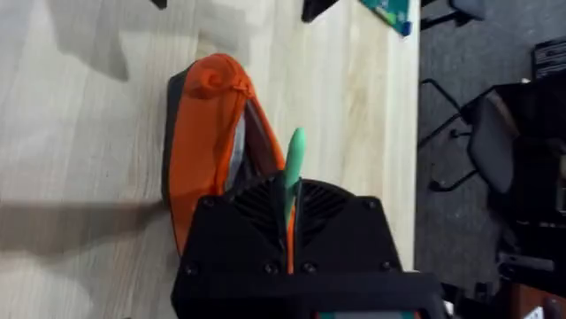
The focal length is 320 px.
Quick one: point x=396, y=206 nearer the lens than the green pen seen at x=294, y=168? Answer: No.
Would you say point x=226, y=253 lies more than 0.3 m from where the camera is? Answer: No.
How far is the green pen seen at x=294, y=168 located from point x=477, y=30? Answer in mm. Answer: Roughly 3636 mm.
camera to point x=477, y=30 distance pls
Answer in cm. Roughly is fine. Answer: About 309 cm.
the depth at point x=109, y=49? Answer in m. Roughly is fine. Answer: Maybe 0.30 m.
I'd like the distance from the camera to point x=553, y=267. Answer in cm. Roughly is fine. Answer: 280 cm or so.
